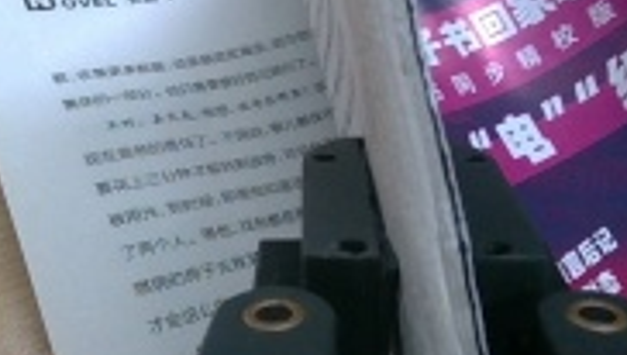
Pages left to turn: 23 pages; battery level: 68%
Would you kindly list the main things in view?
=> Book or magazine, black gripper, tabletop
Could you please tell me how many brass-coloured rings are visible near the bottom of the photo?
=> There are two brass-coloured rings visible.
Of the surface at column 74, row 184 and the surface at column 56, row 349, is the latter farther from the camera? Return a boolean.
=> false
The spot located at column 132, row 146 is how far from the camera?
=> 15 centimeters
What depth does the camera see the surface at column 187, row 5 at?
=> 19 centimeters
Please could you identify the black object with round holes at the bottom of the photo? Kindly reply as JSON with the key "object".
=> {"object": "gripper"}
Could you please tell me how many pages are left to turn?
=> There are 23 pages left to turn.
Which of these two is further from the camera: the surface at column 453, row 5, the surface at column 515, row 294?
=> the surface at column 453, row 5
